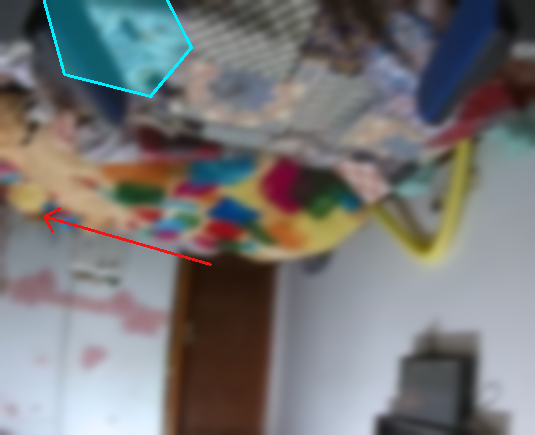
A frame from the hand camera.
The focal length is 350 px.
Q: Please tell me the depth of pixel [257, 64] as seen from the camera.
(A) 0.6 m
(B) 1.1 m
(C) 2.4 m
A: A
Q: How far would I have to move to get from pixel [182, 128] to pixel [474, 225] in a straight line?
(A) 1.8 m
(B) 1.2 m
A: B
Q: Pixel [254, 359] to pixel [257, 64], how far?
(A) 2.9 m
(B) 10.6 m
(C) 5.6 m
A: A
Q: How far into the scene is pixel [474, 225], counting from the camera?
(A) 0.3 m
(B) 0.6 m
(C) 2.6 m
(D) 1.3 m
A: D
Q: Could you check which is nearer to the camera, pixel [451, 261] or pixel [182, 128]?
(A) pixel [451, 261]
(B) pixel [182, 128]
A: B
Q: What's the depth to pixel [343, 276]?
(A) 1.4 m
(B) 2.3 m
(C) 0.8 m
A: B
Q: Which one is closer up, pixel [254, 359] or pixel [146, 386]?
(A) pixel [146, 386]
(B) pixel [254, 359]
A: A
